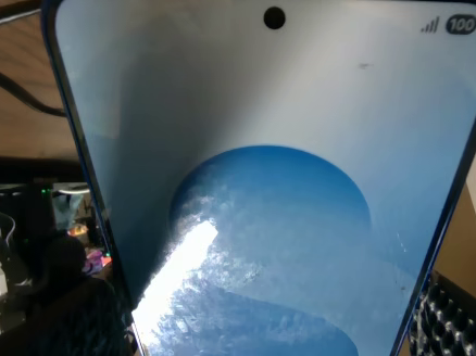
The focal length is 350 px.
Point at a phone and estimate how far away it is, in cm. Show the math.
Pixel: (277, 101)
Edge pixels: (83, 164), (465, 174)
Size in pixels = √((465 − 83)² + (174 − 164)²) = 382 px
Actual size ≈ 8.2 cm
Depth = focal length × actual size ÷ size in pixels = 350 × 8.2 ÷ 382 = 7.5 cm
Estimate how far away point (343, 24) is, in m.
0.061
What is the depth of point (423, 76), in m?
0.065
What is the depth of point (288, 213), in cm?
8.0
